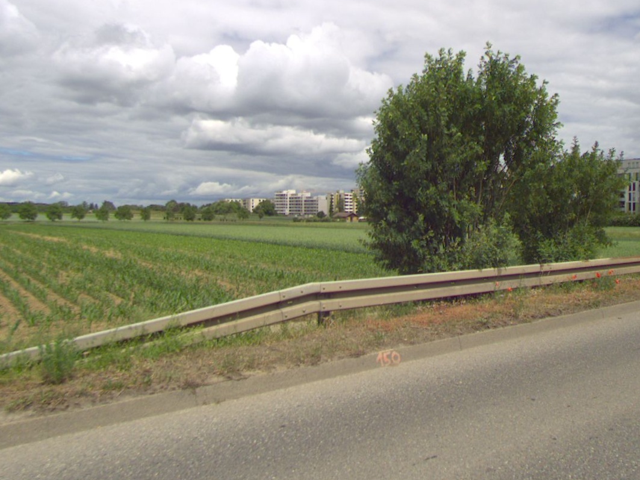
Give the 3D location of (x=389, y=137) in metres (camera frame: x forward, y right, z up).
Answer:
(8.16, 0.97, 1.36)

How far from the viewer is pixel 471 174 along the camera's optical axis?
8089 mm

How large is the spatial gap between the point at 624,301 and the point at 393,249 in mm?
3535

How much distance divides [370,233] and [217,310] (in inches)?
252

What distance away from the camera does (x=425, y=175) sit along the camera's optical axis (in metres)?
8.20

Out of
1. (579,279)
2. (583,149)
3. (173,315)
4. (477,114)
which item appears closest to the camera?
(477,114)

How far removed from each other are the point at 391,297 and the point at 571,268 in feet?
12.9

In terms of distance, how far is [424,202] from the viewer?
7970 millimetres

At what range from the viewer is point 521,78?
26.7ft

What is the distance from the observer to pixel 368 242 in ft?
28.1

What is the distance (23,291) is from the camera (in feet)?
68.7

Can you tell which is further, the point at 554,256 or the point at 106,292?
the point at 106,292

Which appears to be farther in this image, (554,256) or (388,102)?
(554,256)

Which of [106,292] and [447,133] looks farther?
[106,292]

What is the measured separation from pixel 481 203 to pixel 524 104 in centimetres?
149

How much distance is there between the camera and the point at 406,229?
8.09 meters

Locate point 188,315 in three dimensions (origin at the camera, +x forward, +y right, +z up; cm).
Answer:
(1544, -324, -181)

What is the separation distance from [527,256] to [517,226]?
58cm

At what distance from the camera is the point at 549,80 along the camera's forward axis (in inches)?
326

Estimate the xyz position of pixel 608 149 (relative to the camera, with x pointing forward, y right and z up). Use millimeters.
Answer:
(9866, 4987, 1502)

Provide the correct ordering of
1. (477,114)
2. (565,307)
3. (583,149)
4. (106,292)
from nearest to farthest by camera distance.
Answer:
1. (565,307)
2. (477,114)
3. (583,149)
4. (106,292)

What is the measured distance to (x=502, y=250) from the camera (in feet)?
26.7

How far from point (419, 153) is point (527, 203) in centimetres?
344
